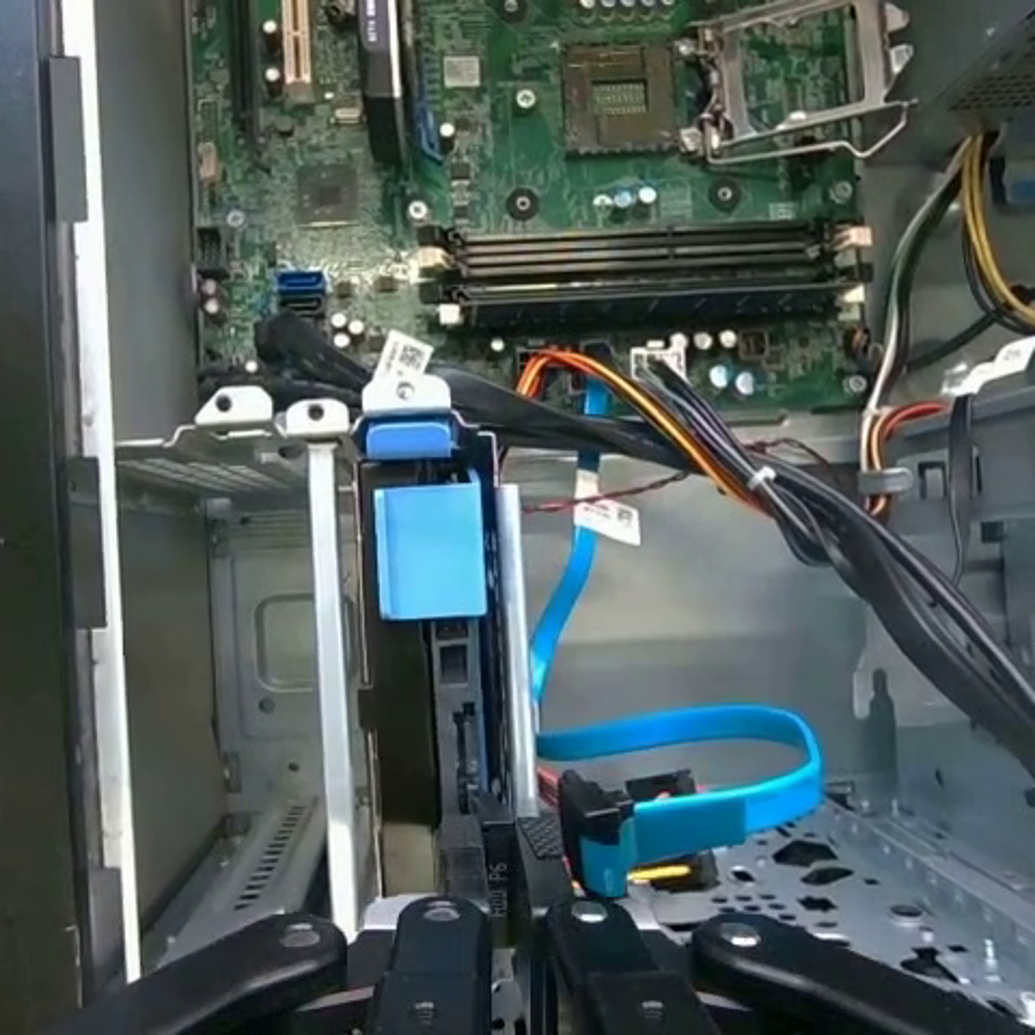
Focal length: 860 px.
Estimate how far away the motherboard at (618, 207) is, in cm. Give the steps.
True span ~ 24.5 cm
Edge pixels: (195, 207), (859, 207)
Apparent span = 859 - 195 = 664 px
Depth = focal length * true span / apparent span = 860 * 24.5 / 664 = 31.7 cm
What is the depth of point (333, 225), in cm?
31.5
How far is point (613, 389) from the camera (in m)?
0.273
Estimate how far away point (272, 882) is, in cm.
23.5
